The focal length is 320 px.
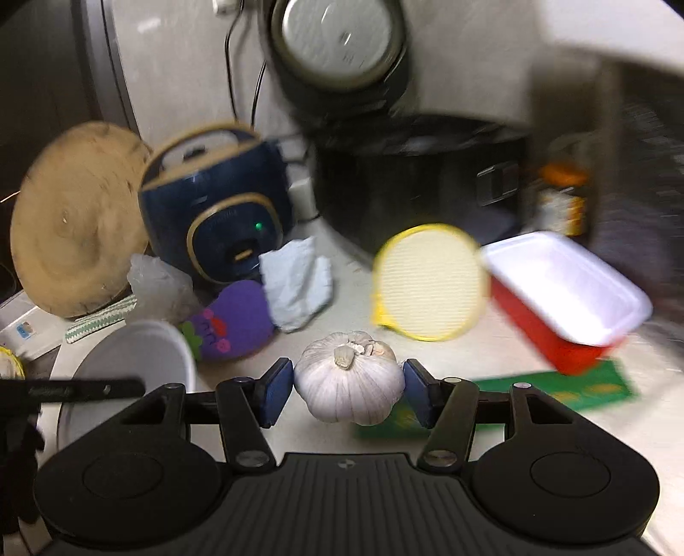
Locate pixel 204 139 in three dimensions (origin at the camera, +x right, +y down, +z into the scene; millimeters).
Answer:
(-218, -227, 408)

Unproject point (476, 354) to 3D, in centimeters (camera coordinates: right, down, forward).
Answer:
(12.2, 6.2, 28.0)

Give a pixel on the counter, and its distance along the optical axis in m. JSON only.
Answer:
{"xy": [342, 273], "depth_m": 0.418}

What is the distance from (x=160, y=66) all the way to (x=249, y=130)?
0.246 metres

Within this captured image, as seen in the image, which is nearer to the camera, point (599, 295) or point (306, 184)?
point (599, 295)

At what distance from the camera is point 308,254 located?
327mm

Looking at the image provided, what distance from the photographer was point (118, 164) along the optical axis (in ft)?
1.233

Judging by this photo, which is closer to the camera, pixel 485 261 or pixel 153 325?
pixel 153 325

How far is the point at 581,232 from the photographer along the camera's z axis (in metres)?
0.340

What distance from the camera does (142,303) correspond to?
0.968 feet

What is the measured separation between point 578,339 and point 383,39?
1.752 ft

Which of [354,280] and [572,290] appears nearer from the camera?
[572,290]

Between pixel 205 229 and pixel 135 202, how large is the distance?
20.7 centimetres

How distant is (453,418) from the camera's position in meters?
0.072

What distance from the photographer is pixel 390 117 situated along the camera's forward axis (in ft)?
1.530

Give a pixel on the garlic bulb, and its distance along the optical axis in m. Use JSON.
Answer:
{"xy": [349, 376], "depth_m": 0.117}

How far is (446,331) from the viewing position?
0.290 meters

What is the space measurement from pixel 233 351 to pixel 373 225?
201mm

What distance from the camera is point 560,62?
280mm
